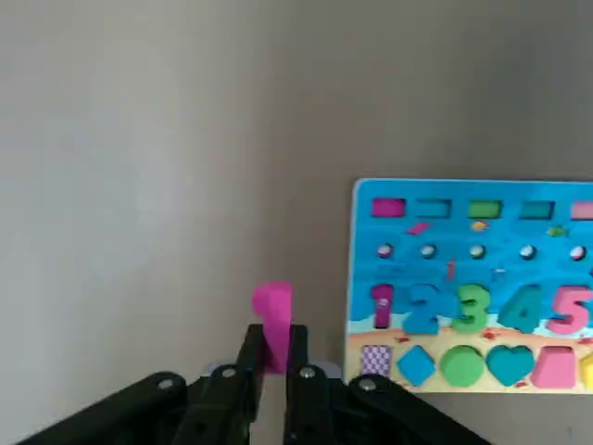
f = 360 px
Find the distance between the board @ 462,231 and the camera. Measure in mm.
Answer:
259 millimeters
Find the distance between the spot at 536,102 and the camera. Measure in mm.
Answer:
243 millimeters
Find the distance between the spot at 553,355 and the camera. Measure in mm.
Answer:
283 millimeters
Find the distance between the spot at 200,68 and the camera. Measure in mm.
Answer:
239 millimeters
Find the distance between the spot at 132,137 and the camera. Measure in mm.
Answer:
250 millimeters
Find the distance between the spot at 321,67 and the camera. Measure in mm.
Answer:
238 millimeters
